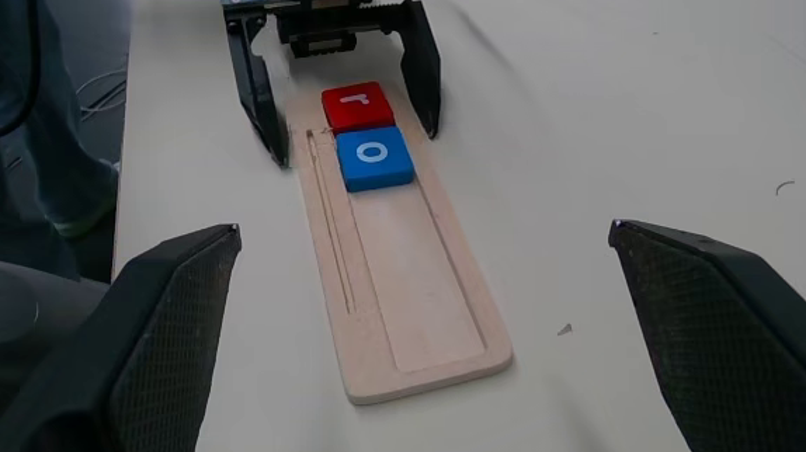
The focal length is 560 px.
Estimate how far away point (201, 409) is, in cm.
8.0
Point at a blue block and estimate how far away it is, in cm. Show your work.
Pixel: (374, 157)
Endpoints: (340, 164), (407, 153)
Size in the image = sqrt((407 - 340)^2 + (164 - 153)^2) = 68 px
True size: about 3.0 cm
Depth = focal length * true size / size in the image = 560 * 3.0 / 68 = 24.7 cm
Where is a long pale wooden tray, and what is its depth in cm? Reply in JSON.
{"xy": [414, 319], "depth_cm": 21.5}
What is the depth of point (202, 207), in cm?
25.6
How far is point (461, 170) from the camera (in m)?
0.273
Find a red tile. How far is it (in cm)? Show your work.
Pixel: (358, 105)
Endpoints: (325, 113), (388, 102)
Size in the image = sqrt((388 - 325)^2 + (113 - 102)^2) = 64 px
True size: about 3.1 cm
Depth = focal length * true size / size in the image = 560 * 3.1 / 64 = 27.1 cm
